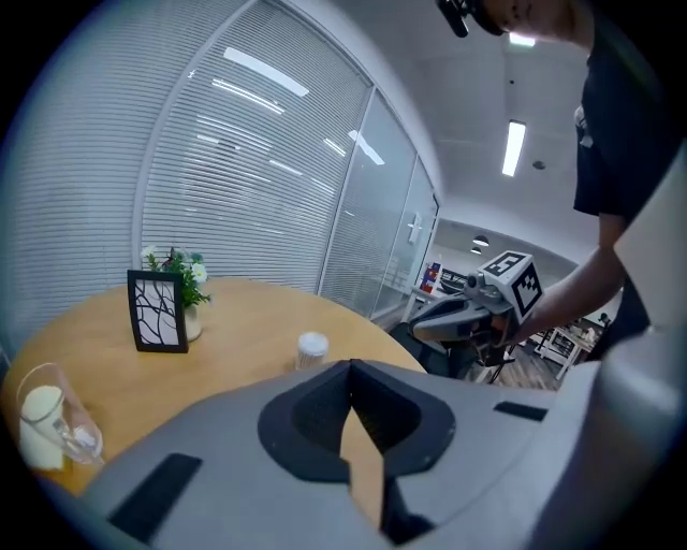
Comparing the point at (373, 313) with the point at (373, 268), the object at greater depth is the point at (373, 313).
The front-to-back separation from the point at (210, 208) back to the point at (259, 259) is 0.27 m.
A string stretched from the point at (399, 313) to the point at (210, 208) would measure 3.37 m.
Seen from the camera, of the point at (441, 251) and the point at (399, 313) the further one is the point at (441, 251).
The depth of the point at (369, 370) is 0.10 m.
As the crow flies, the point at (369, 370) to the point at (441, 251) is 4.94 m.
